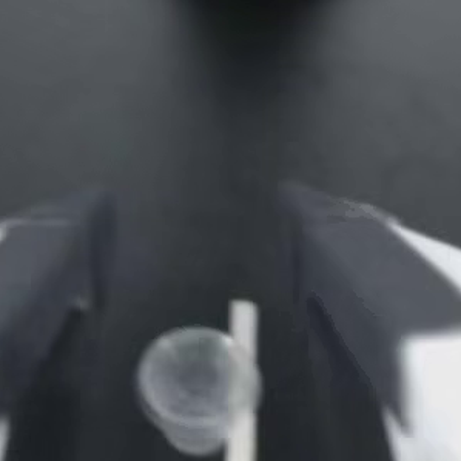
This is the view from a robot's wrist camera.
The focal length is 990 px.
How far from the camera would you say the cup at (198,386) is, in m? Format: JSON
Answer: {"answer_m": 0.371}
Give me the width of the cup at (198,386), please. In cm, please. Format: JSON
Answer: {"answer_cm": 4.3}
